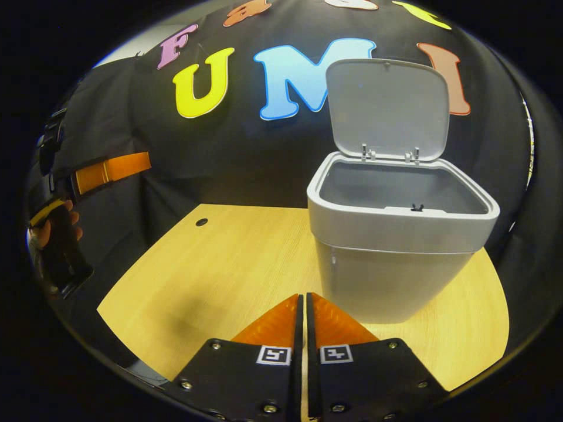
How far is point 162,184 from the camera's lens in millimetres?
765

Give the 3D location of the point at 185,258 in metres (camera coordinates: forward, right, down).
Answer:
(0.521, -0.311, 0.164)

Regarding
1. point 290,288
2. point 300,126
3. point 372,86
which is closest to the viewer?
point 372,86

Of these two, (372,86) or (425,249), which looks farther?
(372,86)

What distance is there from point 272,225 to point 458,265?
20.59 inches

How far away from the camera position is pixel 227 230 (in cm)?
61.7

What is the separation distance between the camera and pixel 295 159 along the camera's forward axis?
0.538m

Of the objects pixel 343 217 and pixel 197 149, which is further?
pixel 197 149

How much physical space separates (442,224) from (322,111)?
1.424ft

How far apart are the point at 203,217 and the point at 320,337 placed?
0.738 m

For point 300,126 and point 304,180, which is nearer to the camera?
point 300,126

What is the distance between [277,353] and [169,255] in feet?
2.063

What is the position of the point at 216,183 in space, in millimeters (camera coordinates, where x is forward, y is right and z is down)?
(715, -265, -127)

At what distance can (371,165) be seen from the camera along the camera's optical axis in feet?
0.904

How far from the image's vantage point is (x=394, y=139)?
23.7 cm

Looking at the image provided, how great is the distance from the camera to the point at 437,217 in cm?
11.2

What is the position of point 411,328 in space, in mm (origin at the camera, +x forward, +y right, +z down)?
(209, 228, 243)

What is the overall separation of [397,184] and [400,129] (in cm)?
11.1

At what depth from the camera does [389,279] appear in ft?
0.567

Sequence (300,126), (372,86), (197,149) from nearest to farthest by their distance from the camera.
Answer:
(372,86)
(300,126)
(197,149)

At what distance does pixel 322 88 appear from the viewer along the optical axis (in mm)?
369

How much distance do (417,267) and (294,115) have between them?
1.594 ft

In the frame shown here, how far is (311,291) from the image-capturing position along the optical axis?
362mm
